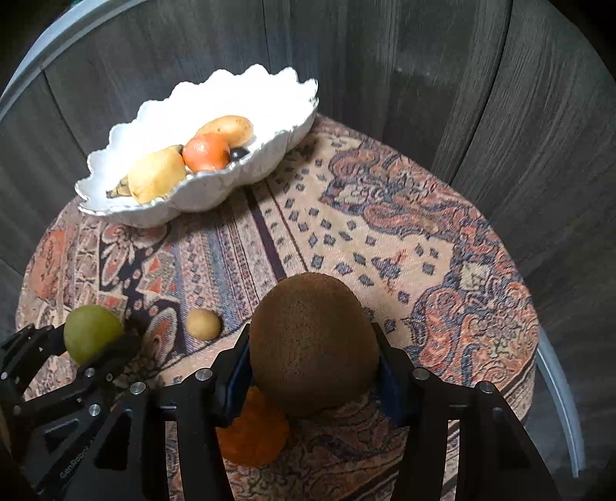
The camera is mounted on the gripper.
In three-dimensional space, how far apart are pixel (427,123) and the fuzzy brown kiwi @ (313,345)? [inches] Answer in a sentence.

It comes to 10.2 inches.

Depth estimate for the fuzzy brown kiwi @ (313,345), please. [inches] Tell me briefly.

About 3.0 inches from the camera.

Which one is closer to the lens, pixel (180,160) or pixel (433,417), in this image? Tell me briefly.

pixel (433,417)

Which object has the greater depth, pixel (208,394) or pixel (427,123)? Tell me briefly.

Looks like pixel (427,123).

Is pixel (397,228) nearer the camera than pixel (400,413) is? (yes/no)

no

Kindly provide the distance between pixel (270,92) and pixel (433,417). [inches] Tell me briefly.

Around 13.2 inches, point to point.

